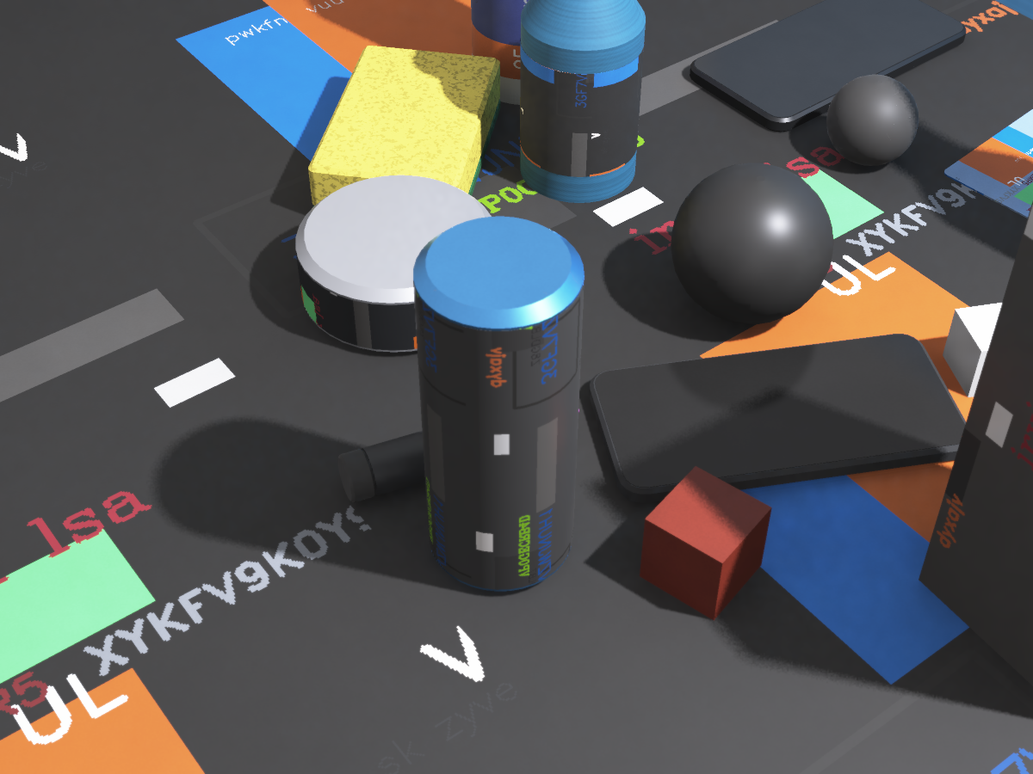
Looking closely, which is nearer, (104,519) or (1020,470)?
(1020,470)

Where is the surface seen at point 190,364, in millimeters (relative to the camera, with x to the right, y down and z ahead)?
(-135, -9, 623)

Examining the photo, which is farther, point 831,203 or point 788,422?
point 831,203

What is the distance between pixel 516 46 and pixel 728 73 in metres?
0.112

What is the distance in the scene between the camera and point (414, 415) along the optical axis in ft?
1.976

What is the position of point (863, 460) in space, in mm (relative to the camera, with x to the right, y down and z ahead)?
(133, 28, 575)

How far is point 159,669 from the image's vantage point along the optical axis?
0.515 meters

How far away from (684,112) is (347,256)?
22.4 cm

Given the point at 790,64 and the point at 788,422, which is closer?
the point at 788,422

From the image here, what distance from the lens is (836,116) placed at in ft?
2.310

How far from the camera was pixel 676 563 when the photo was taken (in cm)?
52.5

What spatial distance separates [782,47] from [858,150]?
0.353 ft

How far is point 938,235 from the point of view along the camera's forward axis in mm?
686

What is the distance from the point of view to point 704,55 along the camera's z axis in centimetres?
77.9

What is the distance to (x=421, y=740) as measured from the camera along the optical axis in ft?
1.623

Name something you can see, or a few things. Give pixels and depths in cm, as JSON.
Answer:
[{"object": "can", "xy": [374, 255], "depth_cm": 61.9}, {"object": "cube", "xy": [704, 542], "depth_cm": 51.4}]

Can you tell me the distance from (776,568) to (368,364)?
0.190 meters

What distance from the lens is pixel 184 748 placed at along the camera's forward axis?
1.615 feet
